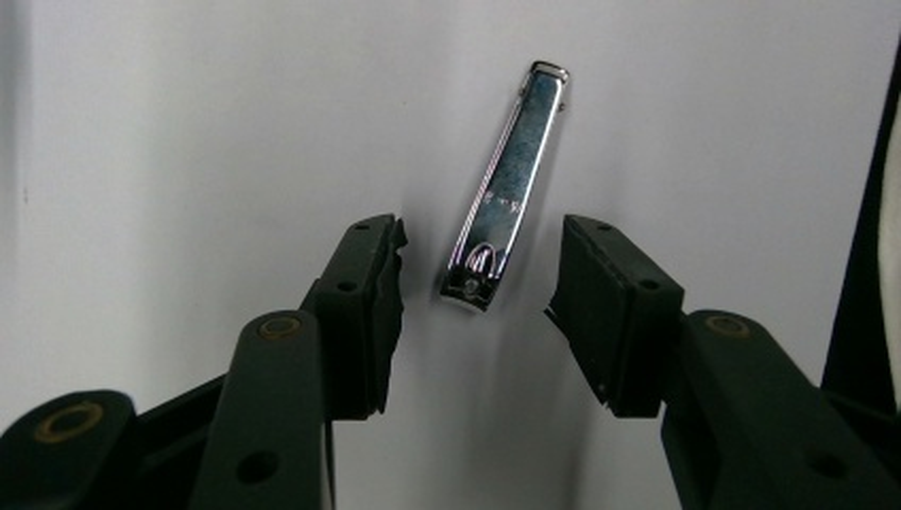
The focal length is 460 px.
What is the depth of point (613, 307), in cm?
6.9
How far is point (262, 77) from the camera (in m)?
0.107
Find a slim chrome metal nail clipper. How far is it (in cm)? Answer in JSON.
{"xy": [504, 192], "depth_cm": 10.1}
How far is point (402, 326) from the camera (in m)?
0.114
